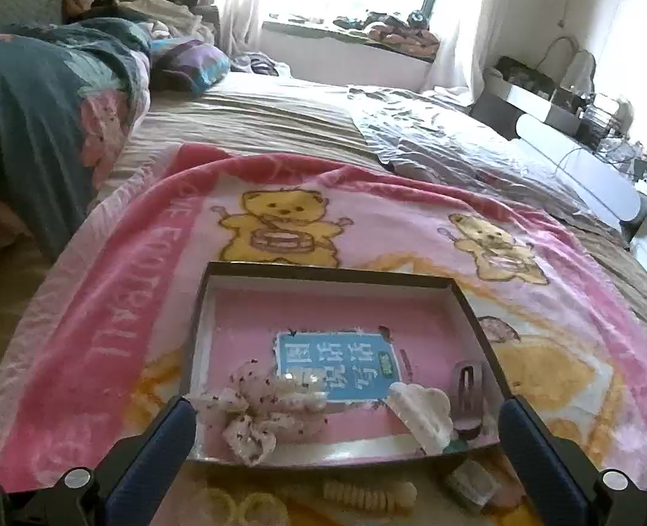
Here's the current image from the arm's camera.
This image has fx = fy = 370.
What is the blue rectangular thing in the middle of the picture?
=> A blue card with white lettering
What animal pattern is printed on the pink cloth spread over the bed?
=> It is printed with yellow teddy bears.
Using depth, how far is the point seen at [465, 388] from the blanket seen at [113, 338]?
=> 359 mm
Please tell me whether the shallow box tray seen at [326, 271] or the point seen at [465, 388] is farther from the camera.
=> the shallow box tray
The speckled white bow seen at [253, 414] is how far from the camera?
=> 278 mm
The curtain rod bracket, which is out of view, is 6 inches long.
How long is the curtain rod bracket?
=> 6 inches
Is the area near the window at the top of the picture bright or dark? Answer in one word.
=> Bright
